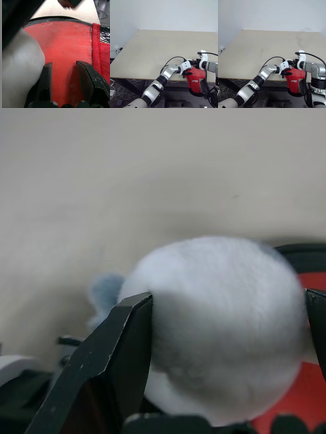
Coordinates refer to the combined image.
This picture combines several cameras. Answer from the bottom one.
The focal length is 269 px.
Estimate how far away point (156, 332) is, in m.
0.088
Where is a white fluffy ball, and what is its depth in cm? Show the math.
Position in the image: (220, 318)
Edges: (164, 246), (254, 417)
Size in the image = √((254 - 164)² + (417 - 246)²) = 193 px
Physical size ≈ 6.5 cm
Depth = focal length × physical size / size in the image = 269 × 6.5 / 193 = 9.1 cm
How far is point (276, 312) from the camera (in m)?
0.087
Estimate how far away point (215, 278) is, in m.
0.088
